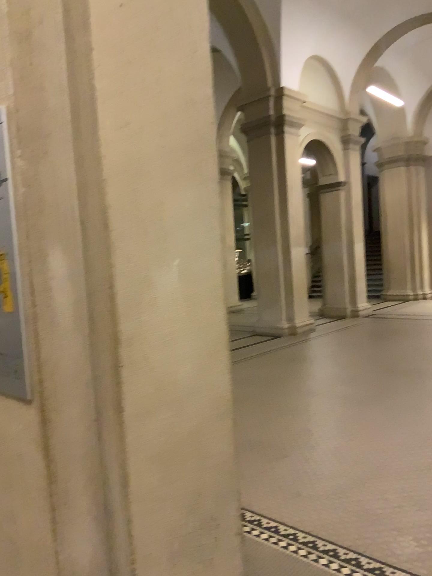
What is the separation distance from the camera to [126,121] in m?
1.52

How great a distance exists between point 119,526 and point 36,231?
3.21ft

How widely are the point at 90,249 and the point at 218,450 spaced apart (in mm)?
897

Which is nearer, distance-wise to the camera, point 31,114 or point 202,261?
point 31,114

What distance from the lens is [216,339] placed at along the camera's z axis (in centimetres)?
183

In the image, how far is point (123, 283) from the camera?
1.51 m

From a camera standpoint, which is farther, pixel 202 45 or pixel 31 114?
pixel 202 45

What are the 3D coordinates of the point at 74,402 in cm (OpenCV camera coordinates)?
(-45, 39, 153)

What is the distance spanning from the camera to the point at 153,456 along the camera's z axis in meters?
1.59

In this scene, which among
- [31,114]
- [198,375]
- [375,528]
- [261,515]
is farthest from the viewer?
[261,515]

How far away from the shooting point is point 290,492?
3.11 m

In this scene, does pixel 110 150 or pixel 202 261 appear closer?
pixel 110 150

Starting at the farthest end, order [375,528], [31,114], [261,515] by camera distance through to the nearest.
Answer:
1. [261,515]
2. [375,528]
3. [31,114]

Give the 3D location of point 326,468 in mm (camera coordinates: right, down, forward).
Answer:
(797, 1336, 3422)

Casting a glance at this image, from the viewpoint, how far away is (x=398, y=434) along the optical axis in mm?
3922

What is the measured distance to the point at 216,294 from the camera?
6.02 feet

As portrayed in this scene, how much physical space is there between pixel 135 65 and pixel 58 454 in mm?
1266

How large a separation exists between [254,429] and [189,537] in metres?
2.57

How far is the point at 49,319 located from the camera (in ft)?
4.86

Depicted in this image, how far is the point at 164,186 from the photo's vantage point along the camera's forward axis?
1637mm

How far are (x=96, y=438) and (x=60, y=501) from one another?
21 centimetres

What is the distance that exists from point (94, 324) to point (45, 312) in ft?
0.54

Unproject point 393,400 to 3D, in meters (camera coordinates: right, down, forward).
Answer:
(1.75, 1.16, 4.68)
